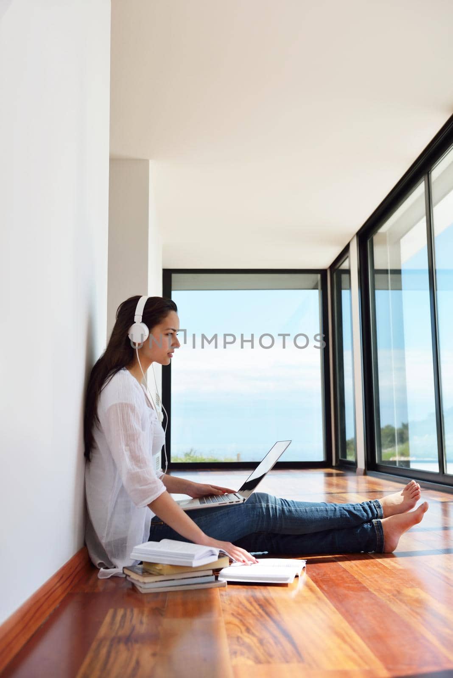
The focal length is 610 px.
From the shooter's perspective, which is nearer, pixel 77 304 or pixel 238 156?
pixel 77 304

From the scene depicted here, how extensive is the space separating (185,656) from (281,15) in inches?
111

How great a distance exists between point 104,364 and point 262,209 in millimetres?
3959

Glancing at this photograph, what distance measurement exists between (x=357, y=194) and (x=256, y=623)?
14.5 ft

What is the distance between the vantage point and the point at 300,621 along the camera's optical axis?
4.40 ft

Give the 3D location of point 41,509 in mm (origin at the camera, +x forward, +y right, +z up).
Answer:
(1338, -403, -372)

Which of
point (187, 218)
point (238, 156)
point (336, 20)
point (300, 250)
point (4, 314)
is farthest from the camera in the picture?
point (300, 250)

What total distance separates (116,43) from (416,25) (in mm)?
1506

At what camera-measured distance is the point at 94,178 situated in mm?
2105

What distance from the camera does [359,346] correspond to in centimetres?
610

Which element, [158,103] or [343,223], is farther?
[343,223]

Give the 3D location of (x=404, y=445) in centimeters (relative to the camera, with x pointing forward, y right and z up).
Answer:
(492, 143, -85)

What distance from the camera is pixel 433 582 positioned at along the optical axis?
1703mm

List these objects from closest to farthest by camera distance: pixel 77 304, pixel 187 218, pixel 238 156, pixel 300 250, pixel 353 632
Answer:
pixel 353 632, pixel 77 304, pixel 238 156, pixel 187 218, pixel 300 250

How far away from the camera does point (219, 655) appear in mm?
1125

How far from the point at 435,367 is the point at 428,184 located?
1.33 metres

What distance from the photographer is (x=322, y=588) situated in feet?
5.34

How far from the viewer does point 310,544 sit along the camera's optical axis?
6.55 ft

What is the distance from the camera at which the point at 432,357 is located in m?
4.24

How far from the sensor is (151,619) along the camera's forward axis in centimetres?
133

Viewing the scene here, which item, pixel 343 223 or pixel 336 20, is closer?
pixel 336 20

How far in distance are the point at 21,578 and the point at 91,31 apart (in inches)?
70.0

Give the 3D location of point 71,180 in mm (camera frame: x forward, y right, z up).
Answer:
(1703, -430, 441)
